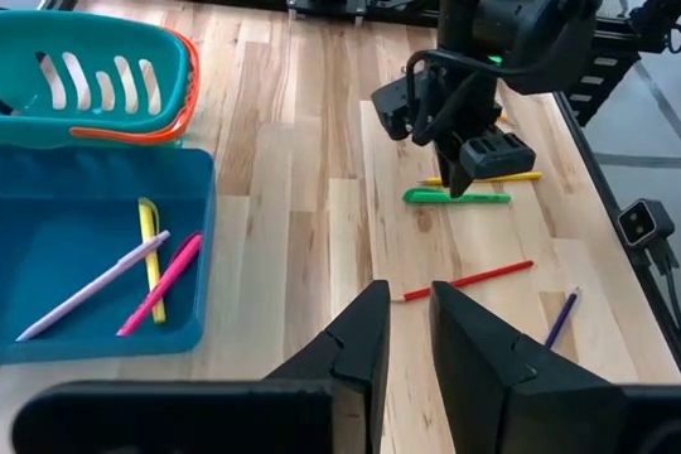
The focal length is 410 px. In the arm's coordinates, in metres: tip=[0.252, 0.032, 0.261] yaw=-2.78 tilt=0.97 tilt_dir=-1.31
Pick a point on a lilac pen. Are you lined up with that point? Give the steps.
Lilac pen: at (141, 251)
Going straight down, the gripper lands at: (344, 446)
Gap right in the picture ≈ -0.198 m
Gap up in the picture ≈ 0.155 m
Picture right, in the arm's axes = (cos(yaw), sin(yaw)) = (cos(-2.78), sin(-2.78)) = (-0.935, -0.354)
Picture up, in the arm's axes = (-sin(yaw), cos(yaw)) = (0.354, -0.935)
Move = gap right × picture right + gap up × picture up = -0.198 × (-0.935, -0.354) + 0.155 × (0.354, -0.935) = (0.240, -0.075) m
Target = tip + move = (0.252, 0.032) + (0.240, -0.075) = (0.492, -0.043) m
Distance to move = √(0.240² + (-0.075)²) = 0.251 m
Lined up (within 0.02 m)? 0.251 ≥ 0.02, so no
